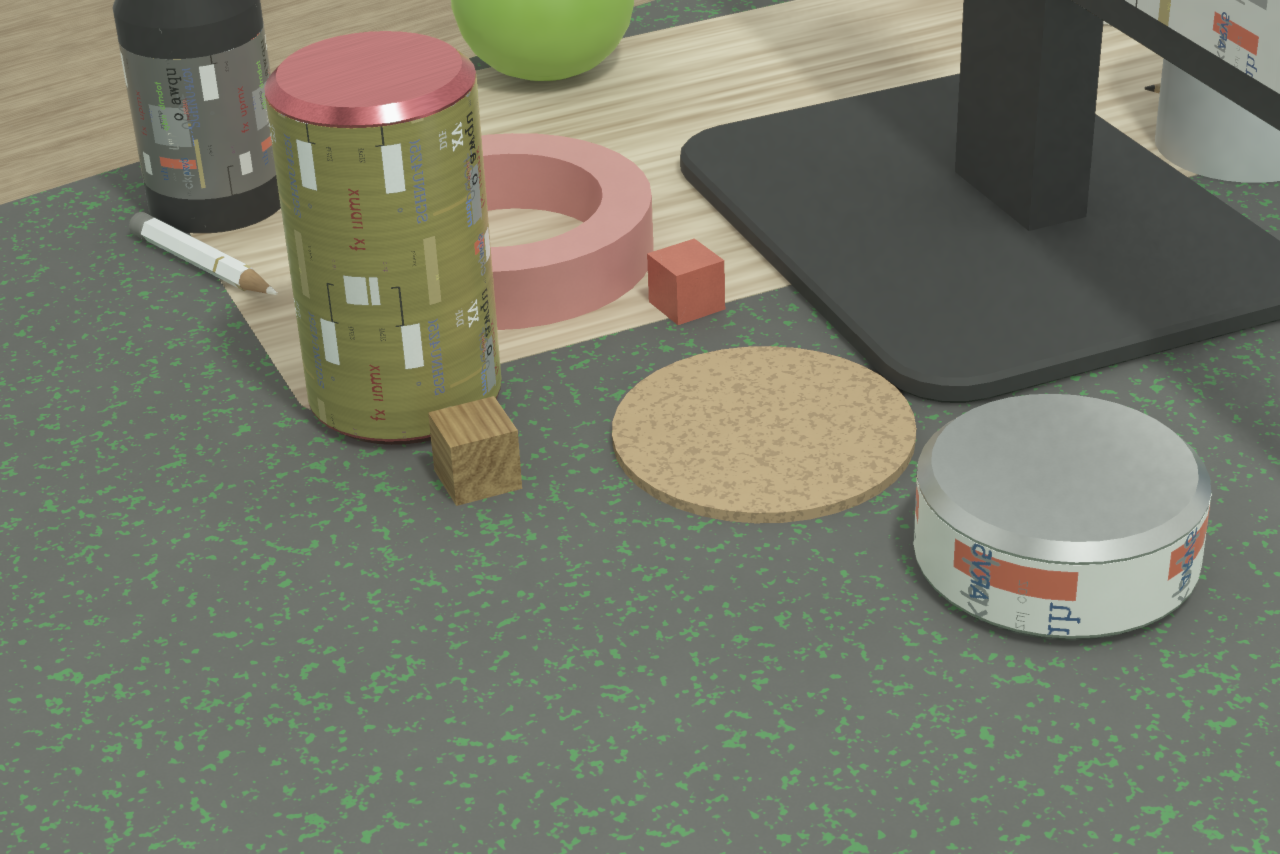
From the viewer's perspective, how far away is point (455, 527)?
0.676 metres

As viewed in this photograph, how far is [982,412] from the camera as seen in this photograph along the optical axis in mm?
657

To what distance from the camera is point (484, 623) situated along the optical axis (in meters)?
0.635

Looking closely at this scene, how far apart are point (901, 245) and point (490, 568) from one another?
22.8cm

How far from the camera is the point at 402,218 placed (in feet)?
2.188

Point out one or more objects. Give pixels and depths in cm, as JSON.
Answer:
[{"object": "cube", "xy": [475, 450], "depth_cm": 67.8}, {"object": "can", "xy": [385, 230], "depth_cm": 66.8}]

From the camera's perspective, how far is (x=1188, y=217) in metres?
0.808

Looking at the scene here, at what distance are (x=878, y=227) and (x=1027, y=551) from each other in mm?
236

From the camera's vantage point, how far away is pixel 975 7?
0.800 m

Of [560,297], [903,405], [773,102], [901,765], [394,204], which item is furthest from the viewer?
[773,102]

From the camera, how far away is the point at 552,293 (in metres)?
0.772

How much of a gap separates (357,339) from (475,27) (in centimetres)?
27.5

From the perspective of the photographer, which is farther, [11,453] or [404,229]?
[11,453]

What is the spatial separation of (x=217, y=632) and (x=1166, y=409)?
1.042 feet

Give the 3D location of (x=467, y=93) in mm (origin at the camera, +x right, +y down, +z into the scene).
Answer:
(-53, -103, 666)

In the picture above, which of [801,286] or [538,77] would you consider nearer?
[801,286]

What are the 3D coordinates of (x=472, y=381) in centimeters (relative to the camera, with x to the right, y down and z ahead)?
(-5.5, -1.5, 71.2)

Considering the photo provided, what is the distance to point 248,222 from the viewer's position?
0.849 m
